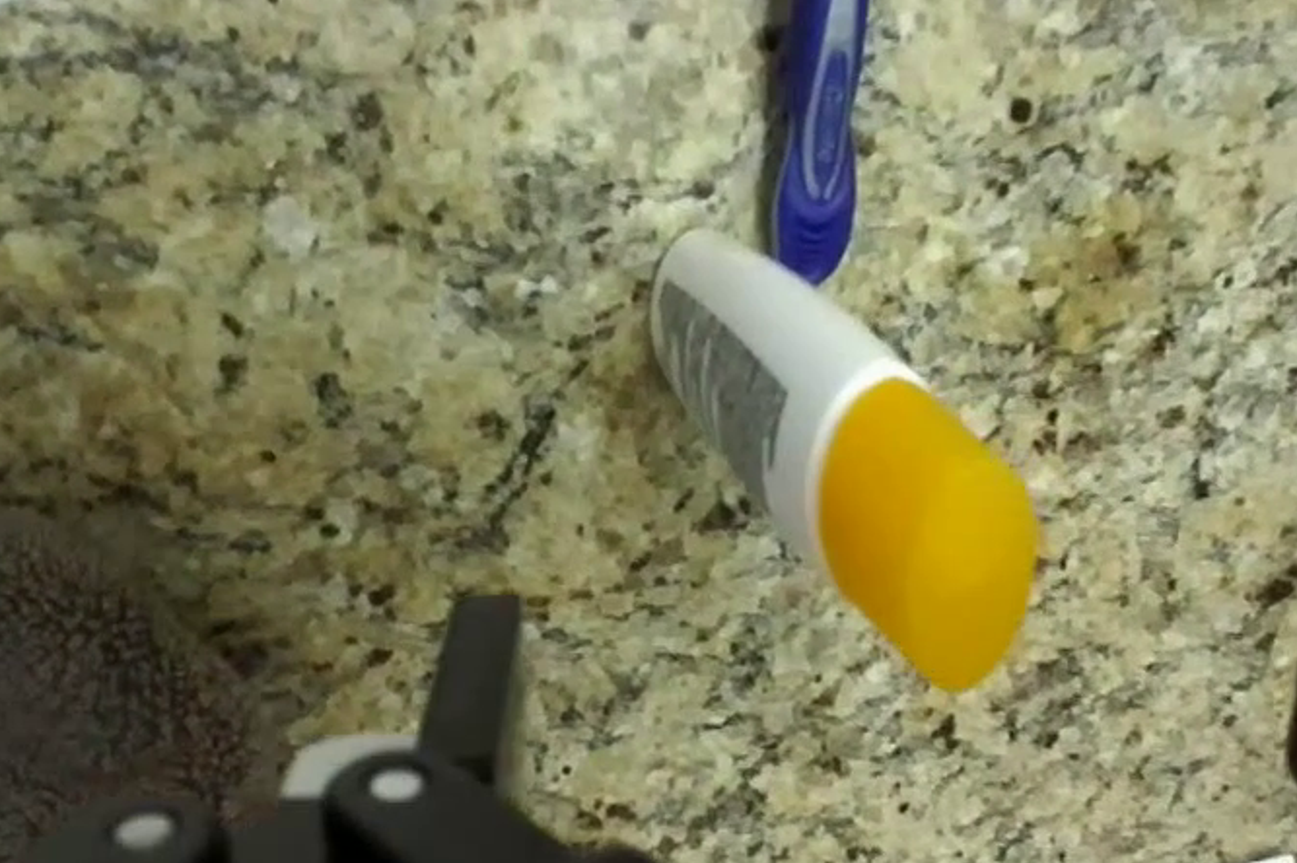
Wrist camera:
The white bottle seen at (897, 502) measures 3.2 centimeters across.
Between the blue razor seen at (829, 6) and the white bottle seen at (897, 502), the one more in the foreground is the white bottle.
